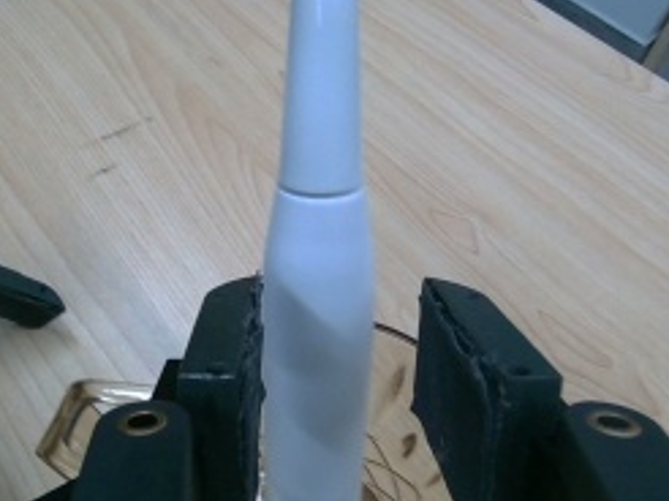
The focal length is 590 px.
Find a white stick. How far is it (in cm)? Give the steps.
Position in the image: (322, 270)
Endpoints: (265, 288), (371, 288)
Size in pixels = 371 - 265 = 106 px
Physical size ~ 1.7 cm
Depth = focal length * physical size / size in pixels = 590 * 1.7 / 106 = 9.5 cm
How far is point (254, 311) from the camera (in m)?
0.093
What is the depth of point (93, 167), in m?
0.295
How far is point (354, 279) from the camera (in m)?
0.089
